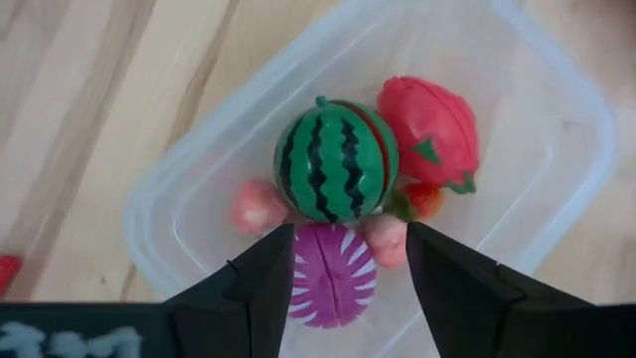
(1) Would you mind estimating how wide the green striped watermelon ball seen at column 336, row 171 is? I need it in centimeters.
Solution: Just about 5.9 cm.
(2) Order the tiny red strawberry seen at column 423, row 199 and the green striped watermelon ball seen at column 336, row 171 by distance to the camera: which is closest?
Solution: The green striped watermelon ball is closer.
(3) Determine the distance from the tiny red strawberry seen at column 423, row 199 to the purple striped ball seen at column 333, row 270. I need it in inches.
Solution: Estimated: 2.7 in.
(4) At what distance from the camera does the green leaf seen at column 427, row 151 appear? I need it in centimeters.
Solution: Close to 16.3 cm.
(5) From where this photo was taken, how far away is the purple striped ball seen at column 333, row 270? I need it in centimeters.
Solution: The purple striped ball seen at column 333, row 270 sits about 15.3 cm away.
